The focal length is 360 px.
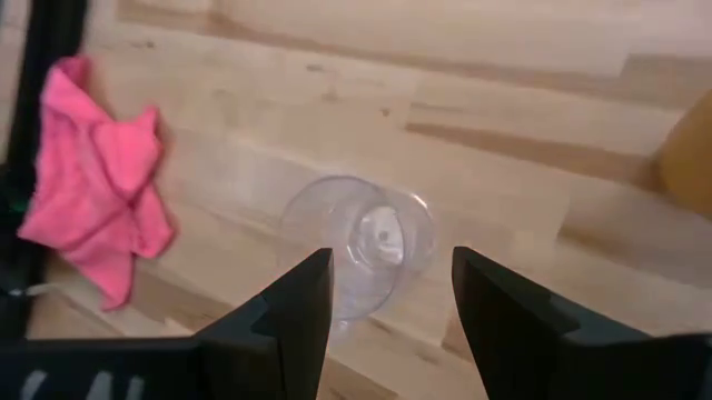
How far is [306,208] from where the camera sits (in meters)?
0.290

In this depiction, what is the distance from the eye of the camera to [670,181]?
0.647 feet

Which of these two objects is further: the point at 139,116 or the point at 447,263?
the point at 139,116

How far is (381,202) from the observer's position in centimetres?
26.6

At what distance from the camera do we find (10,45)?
18.40 inches

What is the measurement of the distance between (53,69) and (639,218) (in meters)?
0.545

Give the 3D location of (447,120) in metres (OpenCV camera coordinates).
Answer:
(0.058, -0.056, 0.248)

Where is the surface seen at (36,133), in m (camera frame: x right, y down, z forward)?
(-0.391, -0.081, 0.428)

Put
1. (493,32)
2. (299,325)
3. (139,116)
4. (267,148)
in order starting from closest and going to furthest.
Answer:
1. (299,325)
2. (493,32)
3. (267,148)
4. (139,116)

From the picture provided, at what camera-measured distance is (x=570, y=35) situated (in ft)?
0.721

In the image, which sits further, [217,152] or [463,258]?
[217,152]

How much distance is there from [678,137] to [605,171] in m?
0.036

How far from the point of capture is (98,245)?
0.363m

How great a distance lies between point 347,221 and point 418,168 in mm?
67

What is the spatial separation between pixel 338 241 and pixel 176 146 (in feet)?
0.645

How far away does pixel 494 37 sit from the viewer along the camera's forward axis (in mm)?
237

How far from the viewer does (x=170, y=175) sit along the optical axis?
351mm

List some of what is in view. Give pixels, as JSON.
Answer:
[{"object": "glass", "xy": [356, 240]}]
